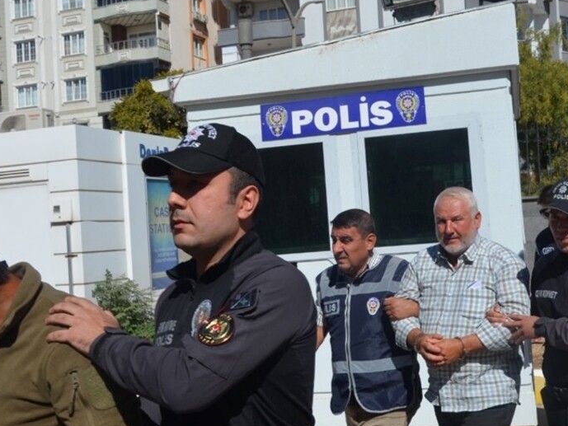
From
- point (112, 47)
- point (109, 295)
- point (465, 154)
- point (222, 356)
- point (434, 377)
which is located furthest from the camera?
point (112, 47)

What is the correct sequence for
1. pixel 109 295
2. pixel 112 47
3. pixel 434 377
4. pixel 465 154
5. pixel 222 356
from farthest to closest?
pixel 112 47 > pixel 109 295 > pixel 465 154 > pixel 434 377 > pixel 222 356

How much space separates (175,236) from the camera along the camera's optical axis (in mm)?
2454

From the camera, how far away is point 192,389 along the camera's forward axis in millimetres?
2077

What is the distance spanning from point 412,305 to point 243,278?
225 centimetres

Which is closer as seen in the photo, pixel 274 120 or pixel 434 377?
pixel 434 377

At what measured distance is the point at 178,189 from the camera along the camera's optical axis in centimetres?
239

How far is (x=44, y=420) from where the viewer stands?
2.20m

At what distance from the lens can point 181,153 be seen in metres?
2.36

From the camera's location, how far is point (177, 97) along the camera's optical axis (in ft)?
23.3

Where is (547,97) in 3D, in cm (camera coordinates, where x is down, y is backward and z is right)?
(-363, -2704, 830)

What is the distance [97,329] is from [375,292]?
286 centimetres

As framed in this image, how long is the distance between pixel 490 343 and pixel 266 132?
3.37m

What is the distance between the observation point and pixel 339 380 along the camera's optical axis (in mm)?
4839

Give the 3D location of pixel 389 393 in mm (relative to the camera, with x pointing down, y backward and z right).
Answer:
(966, -4665, 565)

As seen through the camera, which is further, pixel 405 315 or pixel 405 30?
pixel 405 30

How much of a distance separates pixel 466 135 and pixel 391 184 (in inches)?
26.9

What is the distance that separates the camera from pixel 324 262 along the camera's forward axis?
22.6 ft

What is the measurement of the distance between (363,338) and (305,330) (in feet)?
8.24

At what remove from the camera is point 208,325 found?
218 cm

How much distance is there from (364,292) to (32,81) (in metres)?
50.6

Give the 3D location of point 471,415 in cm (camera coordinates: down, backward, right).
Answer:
(97, -412, 89)

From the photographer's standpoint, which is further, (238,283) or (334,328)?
(334,328)
